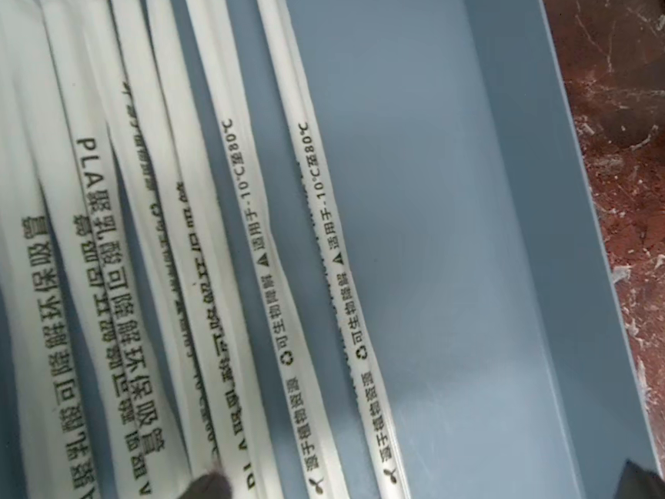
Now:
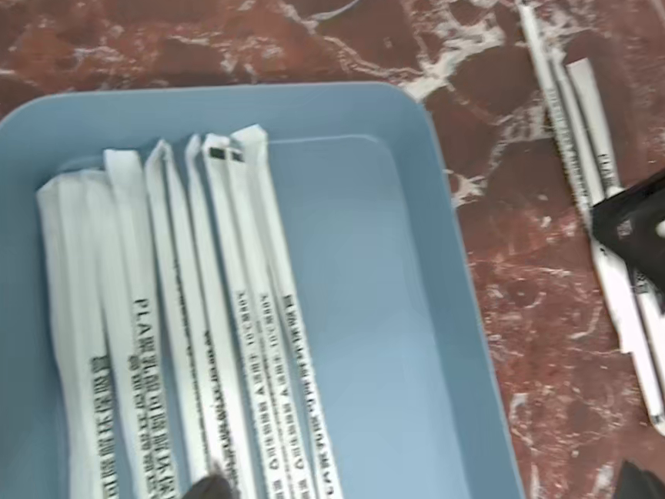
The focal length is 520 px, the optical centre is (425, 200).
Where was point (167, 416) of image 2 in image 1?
[135, 297]
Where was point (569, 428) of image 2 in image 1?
out of view
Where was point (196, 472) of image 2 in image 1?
[180, 371]
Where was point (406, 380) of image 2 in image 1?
[469, 247]
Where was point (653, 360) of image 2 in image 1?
out of view
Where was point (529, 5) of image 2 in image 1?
out of view
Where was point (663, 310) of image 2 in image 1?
out of view
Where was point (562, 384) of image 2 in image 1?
out of view
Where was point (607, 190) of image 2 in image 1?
out of view
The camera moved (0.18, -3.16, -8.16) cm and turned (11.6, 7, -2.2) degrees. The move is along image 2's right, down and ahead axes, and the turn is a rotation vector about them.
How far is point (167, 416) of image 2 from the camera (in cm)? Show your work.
In image 1: (135, 297)
Lens distortion: small, but non-square pixels can throw off triangulation
Depth ≈ 21.5 cm
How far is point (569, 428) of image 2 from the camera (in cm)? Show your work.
In image 1: out of view, so can't triangulate
Depth ≈ 28.4 cm
